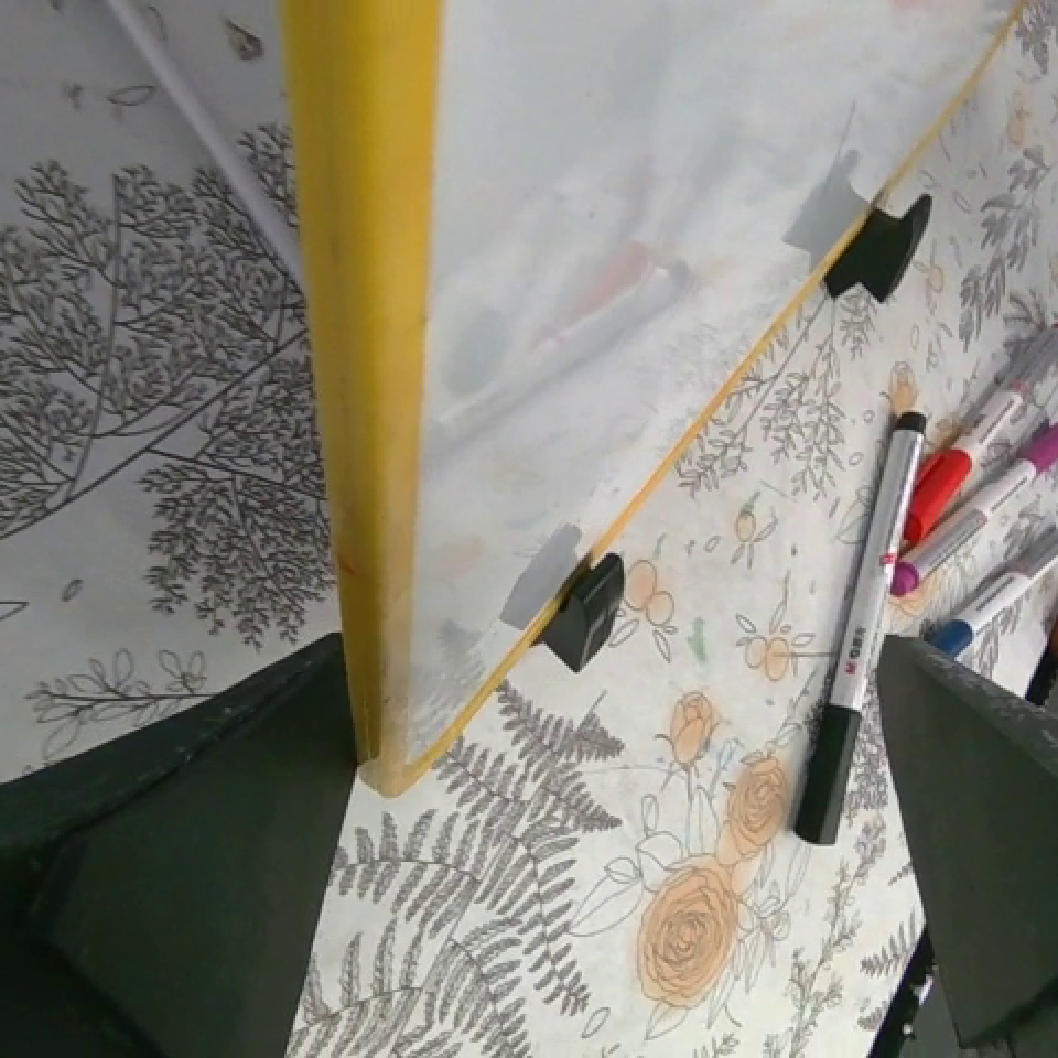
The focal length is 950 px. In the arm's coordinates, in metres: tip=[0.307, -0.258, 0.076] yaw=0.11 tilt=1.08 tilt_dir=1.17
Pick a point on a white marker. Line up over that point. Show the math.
White marker: at (1054, 545)
Going straight down, the gripper lands at: (412, 630)
Offset right in the picture ≈ 0.291 m
Offset up in the picture ≈ 0.018 m
Picture right, in the arm's axes = (cos(yaw), sin(yaw)) = (cos(0.11), sin(0.11)) = (0.994, 0.110)
Picture up, in the arm's axes = (-sin(yaw), cos(yaw)) = (-0.110, 0.994)
Move = offset right × picture right + offset up × picture up = 0.291 × (0.994, 0.110) + 0.018 × (-0.110, 0.994) = (0.287, 0.050) m
Goal = tip + move = (0.307, -0.258) + (0.287, 0.050) = (0.594, -0.208) m
Length of the move = √(0.287² + 0.050²) = 0.291 m
Lined up before the move (within 0.02 m)? 0.291 ≥ 0.02, so no
